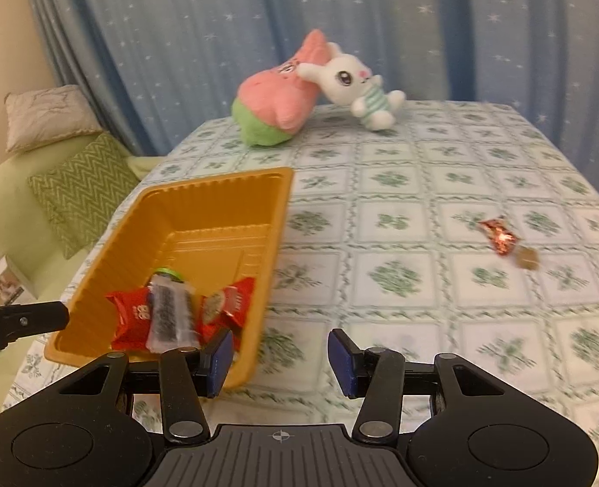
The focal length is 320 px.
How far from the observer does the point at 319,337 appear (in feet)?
0.902

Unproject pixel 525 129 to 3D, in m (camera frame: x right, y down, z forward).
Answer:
(0.448, -0.229, 0.499)

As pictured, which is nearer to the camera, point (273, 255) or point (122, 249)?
point (273, 255)

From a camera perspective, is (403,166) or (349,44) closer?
(403,166)

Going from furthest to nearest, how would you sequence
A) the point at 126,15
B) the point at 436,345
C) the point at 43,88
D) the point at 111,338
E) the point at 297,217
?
1. the point at 43,88
2. the point at 126,15
3. the point at 297,217
4. the point at 111,338
5. the point at 436,345

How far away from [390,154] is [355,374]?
450 mm

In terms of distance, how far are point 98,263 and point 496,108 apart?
2.670 ft

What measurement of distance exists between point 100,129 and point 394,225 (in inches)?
51.89

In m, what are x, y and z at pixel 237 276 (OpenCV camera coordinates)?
(-0.068, 0.035, 0.349)

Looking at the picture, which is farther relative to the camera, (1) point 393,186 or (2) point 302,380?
(1) point 393,186

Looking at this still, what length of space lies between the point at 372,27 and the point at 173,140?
36.72 inches

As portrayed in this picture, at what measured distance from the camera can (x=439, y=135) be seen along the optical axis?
51.6 centimetres

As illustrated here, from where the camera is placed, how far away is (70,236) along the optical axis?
1.036 m

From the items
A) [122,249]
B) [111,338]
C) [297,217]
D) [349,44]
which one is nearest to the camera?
[111,338]

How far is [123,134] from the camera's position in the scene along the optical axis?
124.8 centimetres

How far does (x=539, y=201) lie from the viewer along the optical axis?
349 millimetres

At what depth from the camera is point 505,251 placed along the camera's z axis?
0.297 m

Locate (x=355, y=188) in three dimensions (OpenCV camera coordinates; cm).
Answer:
(7.5, -7.4, 42.6)

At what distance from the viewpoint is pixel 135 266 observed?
1.177 feet

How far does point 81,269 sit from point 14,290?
794mm

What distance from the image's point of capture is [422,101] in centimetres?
66.7

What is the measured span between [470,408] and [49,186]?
4.362ft

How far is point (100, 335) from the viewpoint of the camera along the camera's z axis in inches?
11.11
